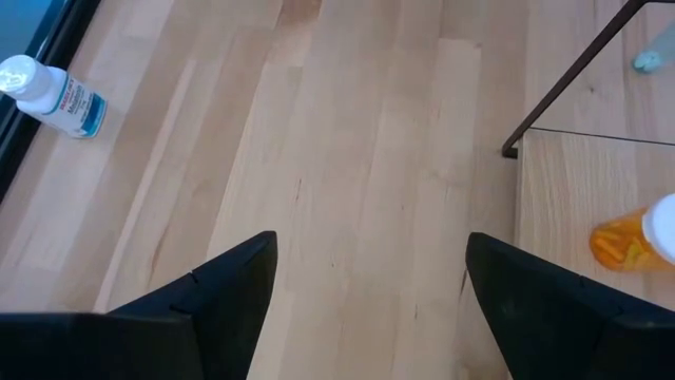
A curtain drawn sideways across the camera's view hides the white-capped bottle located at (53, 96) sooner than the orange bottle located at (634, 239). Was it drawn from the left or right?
Left.
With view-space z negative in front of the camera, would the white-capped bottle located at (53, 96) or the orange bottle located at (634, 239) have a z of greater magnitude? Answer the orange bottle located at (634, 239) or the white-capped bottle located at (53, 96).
The white-capped bottle.
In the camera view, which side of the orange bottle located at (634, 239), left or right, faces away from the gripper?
Right.
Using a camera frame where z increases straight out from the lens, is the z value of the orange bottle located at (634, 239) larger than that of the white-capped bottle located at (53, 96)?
No.
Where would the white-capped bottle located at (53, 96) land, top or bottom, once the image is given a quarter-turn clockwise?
Top.
